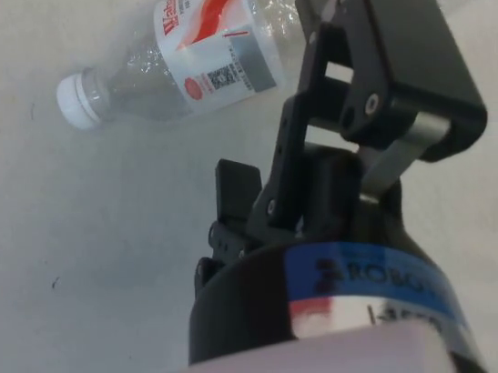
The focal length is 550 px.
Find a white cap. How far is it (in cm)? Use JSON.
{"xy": [72, 99], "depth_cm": 30.6}
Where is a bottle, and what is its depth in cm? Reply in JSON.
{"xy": [221, 41], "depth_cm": 26.5}
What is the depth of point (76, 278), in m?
0.466
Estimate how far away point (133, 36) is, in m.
0.328
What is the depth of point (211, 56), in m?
0.269
